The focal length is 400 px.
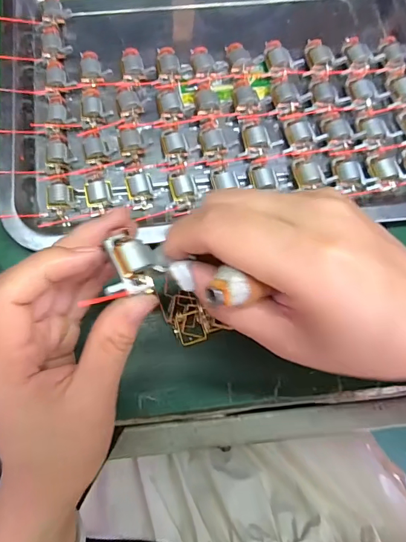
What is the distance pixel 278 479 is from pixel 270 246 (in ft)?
1.135

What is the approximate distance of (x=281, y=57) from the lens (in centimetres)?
31.6

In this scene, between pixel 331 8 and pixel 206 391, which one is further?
pixel 331 8

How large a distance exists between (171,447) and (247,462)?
0.530 ft

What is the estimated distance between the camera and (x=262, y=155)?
300 millimetres

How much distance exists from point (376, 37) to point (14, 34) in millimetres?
309

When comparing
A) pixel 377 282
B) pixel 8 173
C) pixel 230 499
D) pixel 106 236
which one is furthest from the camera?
pixel 230 499

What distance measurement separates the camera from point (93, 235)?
0.571ft

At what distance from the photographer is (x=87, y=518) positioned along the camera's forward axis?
1.433ft

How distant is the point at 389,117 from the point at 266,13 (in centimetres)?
17.6

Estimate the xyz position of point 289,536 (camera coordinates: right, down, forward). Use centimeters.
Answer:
(6.4, 20.6, 37.2)

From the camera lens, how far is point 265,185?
296 millimetres

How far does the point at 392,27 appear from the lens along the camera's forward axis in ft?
1.159

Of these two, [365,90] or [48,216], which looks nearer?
[48,216]

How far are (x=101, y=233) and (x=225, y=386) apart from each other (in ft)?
0.484

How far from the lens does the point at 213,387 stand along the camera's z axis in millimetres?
278

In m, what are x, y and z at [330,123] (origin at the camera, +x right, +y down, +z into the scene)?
(0.096, -0.116, 0.314)

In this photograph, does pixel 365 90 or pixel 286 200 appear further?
pixel 365 90

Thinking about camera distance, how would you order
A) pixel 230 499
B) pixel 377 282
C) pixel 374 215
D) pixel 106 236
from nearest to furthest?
pixel 377 282
pixel 106 236
pixel 374 215
pixel 230 499

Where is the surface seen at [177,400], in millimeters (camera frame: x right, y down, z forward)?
(-19, 80, 274)

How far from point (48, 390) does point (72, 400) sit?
0.44 inches

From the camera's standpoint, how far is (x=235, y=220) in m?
0.149

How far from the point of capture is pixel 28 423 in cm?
16.4
